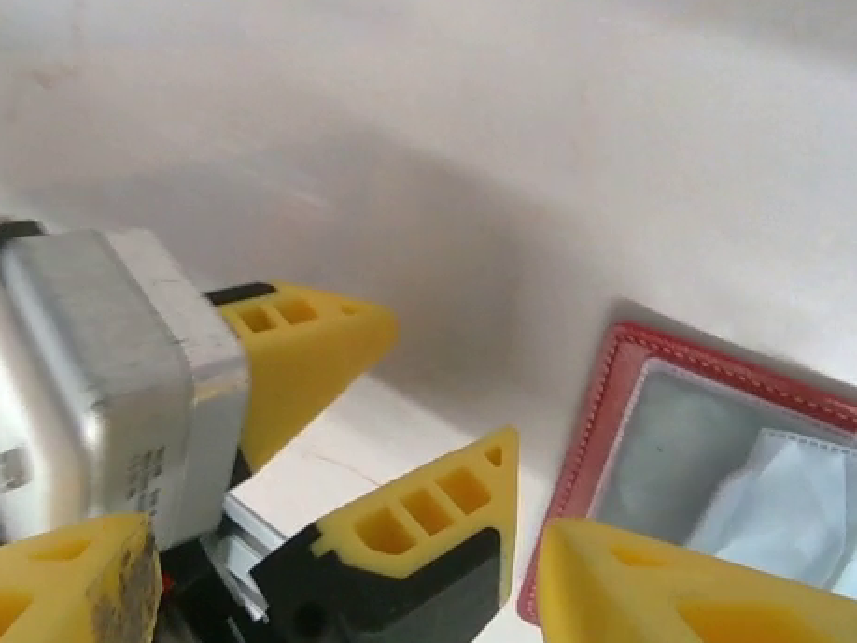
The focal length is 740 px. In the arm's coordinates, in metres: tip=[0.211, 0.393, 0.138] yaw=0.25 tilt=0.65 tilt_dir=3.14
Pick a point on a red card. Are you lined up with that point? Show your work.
Red card: pixel (630, 346)
Spot straight below the gripper: (637, 296)
Gap right in the image ≈ 0.001 m
Gap up in the image ≈ -0.014 m
Image right, in the arm's axes = (cos(yaw), sin(yaw)) = (cos(0.25), sin(0.25)) = (0.969, 0.247)
Image up, in the arm's axes = (-sin(yaw), cos(yaw)) = (-0.247, 0.969)
Move = gap right · image right + gap up · image up = 0.001 · (0.969, 0.247) + (-0.014) · (-0.247, 0.969) = (0.004, -0.013) m
Goal = tip + move = (0.211, 0.393) + (0.004, -0.013) = (0.215, 0.380) m
Length of the move = √(0.004² + (-0.013)²) = 0.014 m
Lined up (within 0.02 m)? 0.014 < 0.02, so yes
